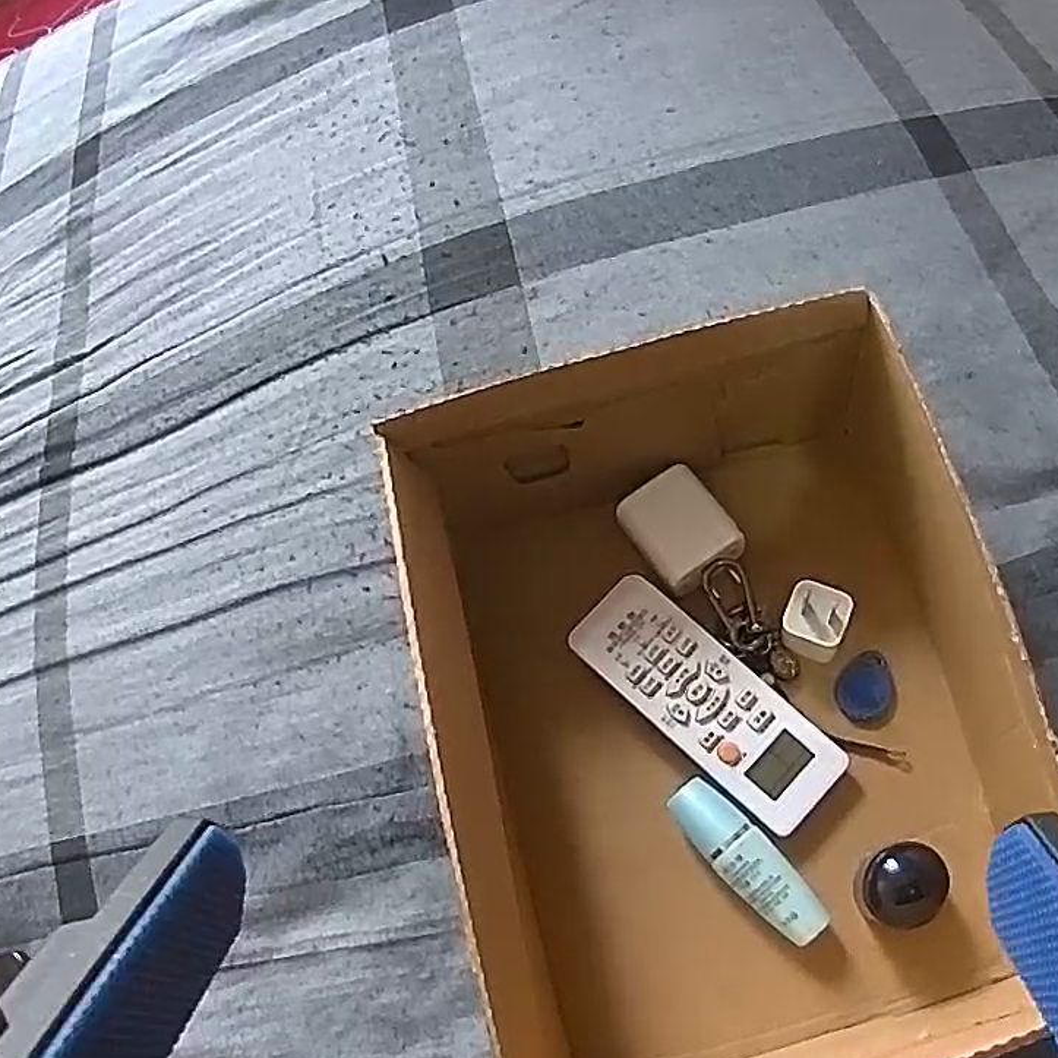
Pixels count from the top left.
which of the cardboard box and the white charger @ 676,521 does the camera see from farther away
the white charger
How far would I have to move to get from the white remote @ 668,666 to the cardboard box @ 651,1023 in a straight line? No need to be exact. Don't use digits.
six inches
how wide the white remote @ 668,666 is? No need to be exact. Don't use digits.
two inches
